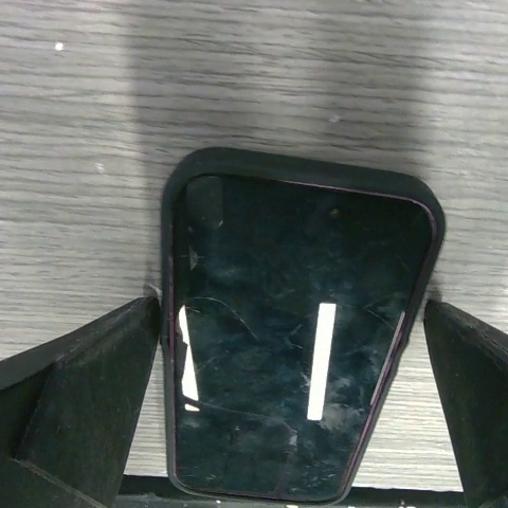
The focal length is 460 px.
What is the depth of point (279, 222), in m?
0.123
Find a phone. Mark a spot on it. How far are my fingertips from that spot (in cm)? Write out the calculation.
Where the fingertips would meet: at (289, 311), depth: about 14.9 cm
Phone: at (304, 238), depth: about 12.5 cm
Ahead = object depth - fingertip depth = 12.5 - 14.9 = -2.4 cm
Right of the fingertips: about 0.4 cm
Down from the fingertips: about -2.3 cm
Distance = sqrt(ahead^2 + right^2 + down^2) = sqrt((-2.4)^2 + 0.4^2 + (-2.3)^2) = 3.3 cm
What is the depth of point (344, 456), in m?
0.173
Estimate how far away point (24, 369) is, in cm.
8.8
